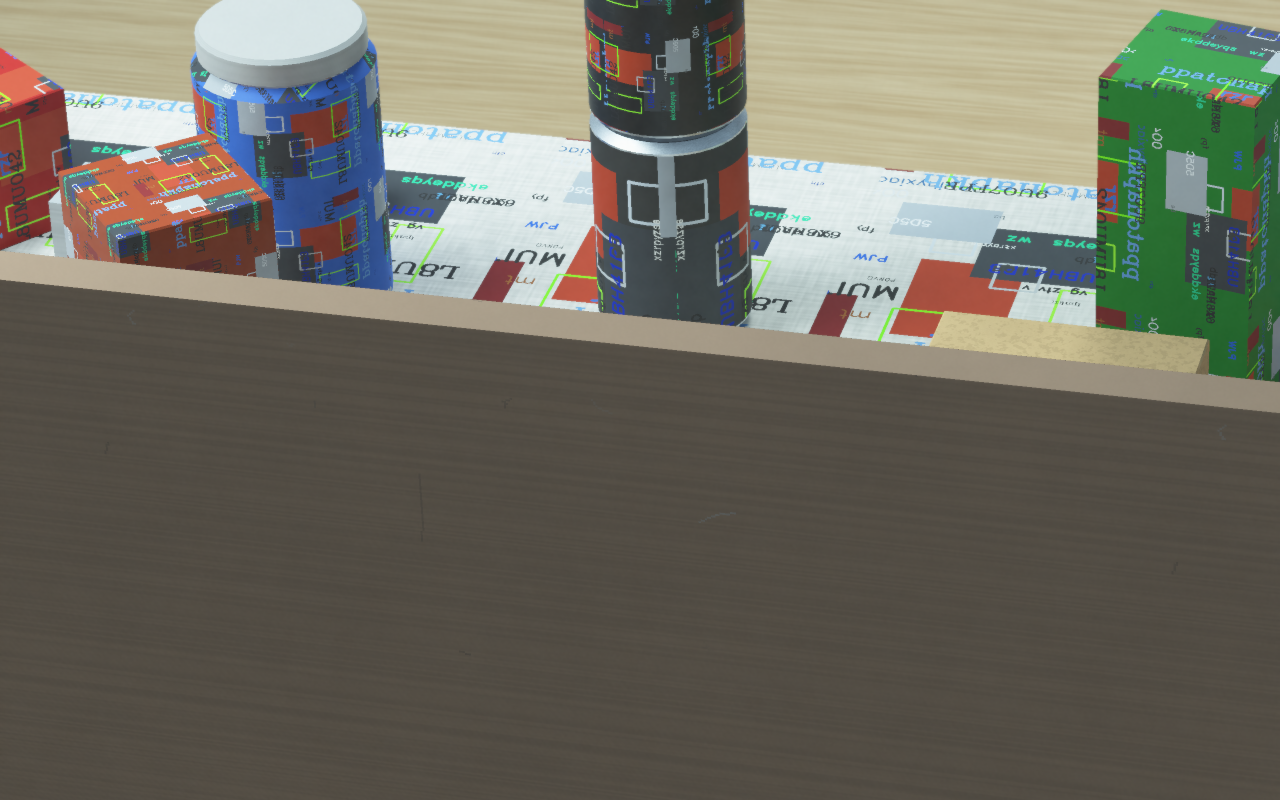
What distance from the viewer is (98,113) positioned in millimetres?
2541

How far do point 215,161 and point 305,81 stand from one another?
172mm

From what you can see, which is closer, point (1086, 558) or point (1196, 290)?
point (1086, 558)

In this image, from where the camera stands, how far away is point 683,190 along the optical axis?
2267mm

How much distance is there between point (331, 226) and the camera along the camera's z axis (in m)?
2.30

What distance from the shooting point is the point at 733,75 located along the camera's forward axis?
2255 mm

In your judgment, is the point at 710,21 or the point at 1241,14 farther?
the point at 1241,14

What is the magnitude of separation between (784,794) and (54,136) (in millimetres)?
764

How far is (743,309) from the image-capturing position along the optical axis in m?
2.32

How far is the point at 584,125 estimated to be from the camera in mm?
4426

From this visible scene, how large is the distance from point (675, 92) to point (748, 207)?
0.09 metres

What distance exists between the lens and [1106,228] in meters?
2.18

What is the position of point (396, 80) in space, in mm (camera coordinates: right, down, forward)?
(-225, -296, 4515)

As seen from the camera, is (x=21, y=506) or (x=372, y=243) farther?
(x=372, y=243)

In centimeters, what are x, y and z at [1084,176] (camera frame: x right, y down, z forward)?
(39.3, -19.7, 430.9)

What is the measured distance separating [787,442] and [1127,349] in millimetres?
459

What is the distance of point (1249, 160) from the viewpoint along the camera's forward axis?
2.13 meters
